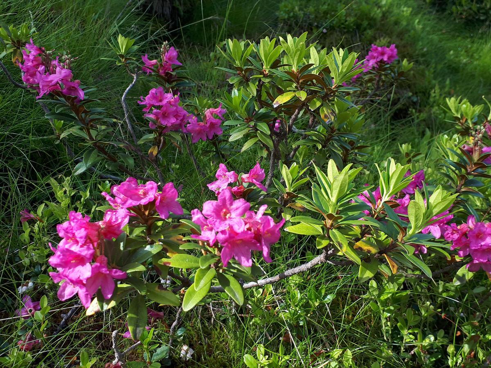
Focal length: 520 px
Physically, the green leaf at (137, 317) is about 28 mm in length.
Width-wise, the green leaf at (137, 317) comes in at 11 mm.
